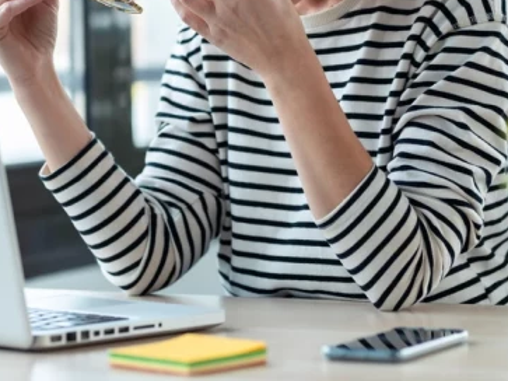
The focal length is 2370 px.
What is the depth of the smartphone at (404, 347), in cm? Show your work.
Edge pixels: (331, 345), (459, 344)
True size parallel to the image plane ~ 10.0 cm
Apparent size = sqrt((459 - 331)**2 + (345 - 344)**2) = 128 px
Distance from the camera = focal length * true size / apparent size = 2370 * 10.0 / 128 = 185.2 cm
